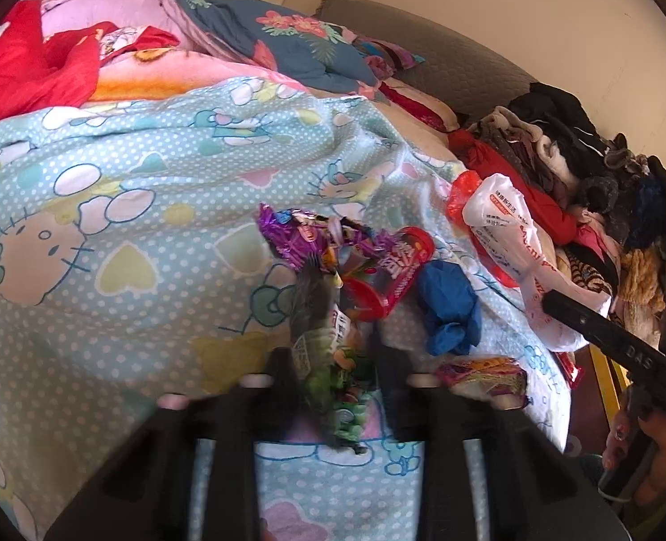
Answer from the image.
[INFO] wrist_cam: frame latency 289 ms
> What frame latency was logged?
The logged frame latency was 289 ms.
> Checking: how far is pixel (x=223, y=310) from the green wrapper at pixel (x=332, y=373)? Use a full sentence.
The distance separating pixel (x=223, y=310) and the green wrapper at pixel (x=332, y=373) is roughly 2.5 inches.
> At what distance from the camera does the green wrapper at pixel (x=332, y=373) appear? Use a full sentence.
Relative to the camera, the green wrapper at pixel (x=332, y=373) sits at a depth of 3.5 inches.
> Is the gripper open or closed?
The gripper is open, with a gap between its two dark fingers.
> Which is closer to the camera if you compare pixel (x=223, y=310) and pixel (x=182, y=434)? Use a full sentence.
Between pixel (x=223, y=310) and pixel (x=182, y=434), the lens is nearest to pixel (x=182, y=434).
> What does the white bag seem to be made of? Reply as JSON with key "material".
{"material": "plastic"}
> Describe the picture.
A dark gripper reaches over a bed with a light blue cartoon-patterned cover, where colorful packages, a crumpled blue item and a white bag lie near a pile of clothes.
